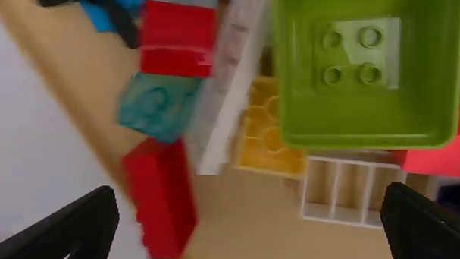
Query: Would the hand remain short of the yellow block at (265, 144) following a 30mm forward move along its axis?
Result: Yep
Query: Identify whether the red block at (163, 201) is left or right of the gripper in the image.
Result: Left
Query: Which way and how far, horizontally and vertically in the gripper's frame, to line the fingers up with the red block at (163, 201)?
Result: 46mm left; 48mm down
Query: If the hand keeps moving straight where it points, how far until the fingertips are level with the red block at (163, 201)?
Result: 46mm
